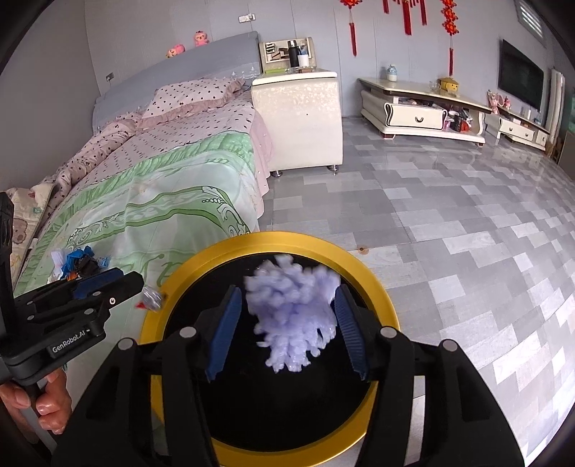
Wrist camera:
What is the distance between pixel 165,167 and pixel 196,78, measured point to point (centimetres)? Roughly is fine. 147 cm or so.
What is the distance between pixel 375,371 and pixel 210,318, measured point to point (centimetres)? Roughly is fine. 7 cm or so.
What is the distance between pixel 155,95 and pixel 183,265, measured point to point (centimetres)? Roughly is fine. 193 cm or so.
In this picture, how far from the camera is pixel 375,371 (centimetres)? Roughly is fine. Roughly 6 cm.
From this vantage point, how far off is pixel 183,265 (centimetres)? Roughly is fine. It's 26 cm away.
quick check: pixel 196,78 or pixel 165,167 closer to cam? Pixel 165,167 is in front.
What's the camera's distance to pixel 210,318 (centimetres)? Roughly is fine. That's 9 cm.
